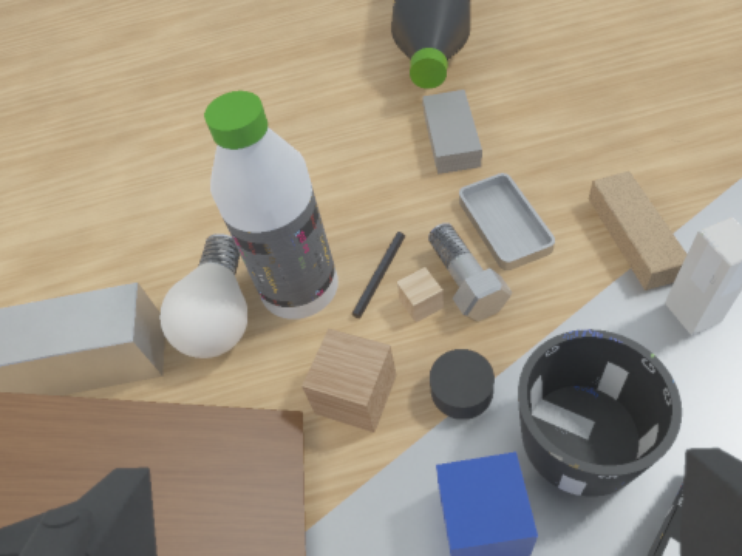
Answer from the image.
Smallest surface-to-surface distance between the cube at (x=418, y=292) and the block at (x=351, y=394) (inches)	1.6 in
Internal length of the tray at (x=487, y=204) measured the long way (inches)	2.8 in
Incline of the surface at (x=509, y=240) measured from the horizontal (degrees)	0°
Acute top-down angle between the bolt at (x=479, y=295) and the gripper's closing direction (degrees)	68°
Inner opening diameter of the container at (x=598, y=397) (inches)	2.8 in
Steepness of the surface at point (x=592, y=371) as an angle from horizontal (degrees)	84°
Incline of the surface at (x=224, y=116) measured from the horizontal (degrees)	0°
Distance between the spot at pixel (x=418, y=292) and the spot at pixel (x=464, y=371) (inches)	2.4 in
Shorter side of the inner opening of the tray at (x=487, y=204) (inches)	1.4 in
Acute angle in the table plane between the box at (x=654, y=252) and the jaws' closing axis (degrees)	78°
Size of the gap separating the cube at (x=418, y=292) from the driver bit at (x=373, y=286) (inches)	0.7 in
